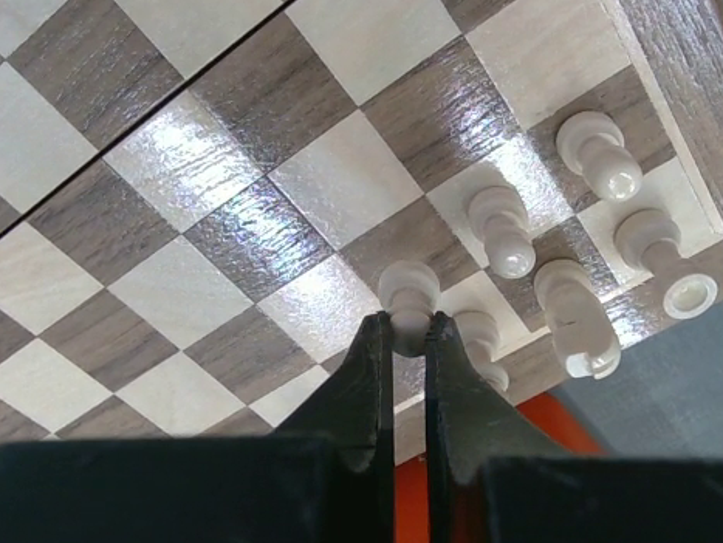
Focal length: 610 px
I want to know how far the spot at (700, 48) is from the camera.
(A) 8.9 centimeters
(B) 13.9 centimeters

B

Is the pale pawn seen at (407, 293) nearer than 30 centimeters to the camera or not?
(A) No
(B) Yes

B

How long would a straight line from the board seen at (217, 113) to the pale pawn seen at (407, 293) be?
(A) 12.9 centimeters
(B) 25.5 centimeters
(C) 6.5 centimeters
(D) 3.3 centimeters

C

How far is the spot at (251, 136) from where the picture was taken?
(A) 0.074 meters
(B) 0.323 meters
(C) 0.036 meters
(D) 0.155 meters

D

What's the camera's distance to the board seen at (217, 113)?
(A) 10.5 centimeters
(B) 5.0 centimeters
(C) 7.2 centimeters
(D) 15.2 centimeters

D

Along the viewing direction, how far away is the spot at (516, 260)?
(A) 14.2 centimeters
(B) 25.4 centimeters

A

